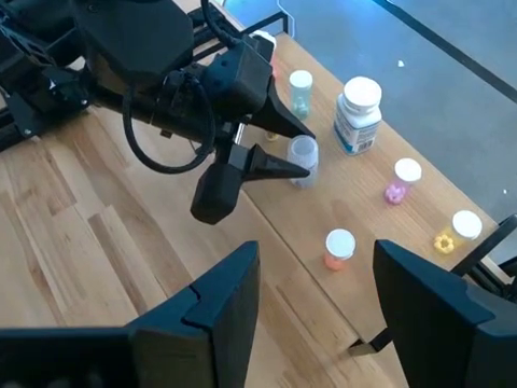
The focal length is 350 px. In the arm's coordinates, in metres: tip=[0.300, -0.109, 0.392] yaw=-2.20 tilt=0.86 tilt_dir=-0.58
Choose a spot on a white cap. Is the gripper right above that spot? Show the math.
White cap: at (467, 225)
Going straight down, the gripper lands at: (313, 353)
Error right in the picture ≈ 0.142 m
Error up in the picture ≈ 0.092 m
Picture right, in the arm's axes = (cos(yaw), sin(yaw)) = (cos(-2.20), sin(-2.20)) = (-0.589, -0.808)
Picture up, in the arm's axes = (-sin(yaw), cos(yaw)) = (0.808, -0.589)
Move = error right × picture right + error up × picture up = 0.142 × (-0.589, -0.808) + 0.092 × (0.808, -0.589) = (-0.009, -0.169) m
Target = tip + move = (0.300, -0.109) + (-0.009, -0.169) = (0.291, -0.278) m
Distance to move = √((-0.009)² + (-0.169)²) = 0.169 m
Lined up (within 0.02 m)? 0.169 ≥ 0.02, so no
